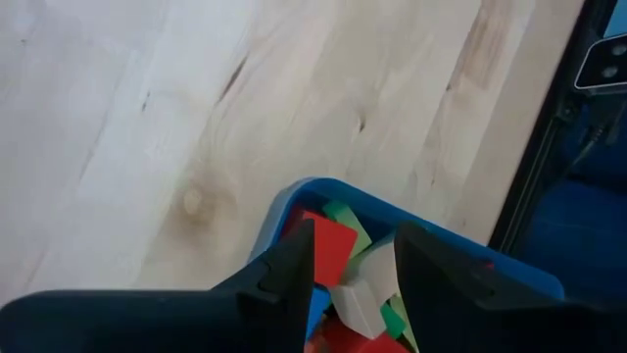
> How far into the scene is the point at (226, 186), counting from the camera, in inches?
8 inches
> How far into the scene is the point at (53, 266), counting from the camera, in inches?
7 inches
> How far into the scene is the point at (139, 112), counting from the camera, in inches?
7 inches
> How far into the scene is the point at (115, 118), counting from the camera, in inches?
7 inches
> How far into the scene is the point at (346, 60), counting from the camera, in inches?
8 inches
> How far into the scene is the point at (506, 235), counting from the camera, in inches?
10 inches
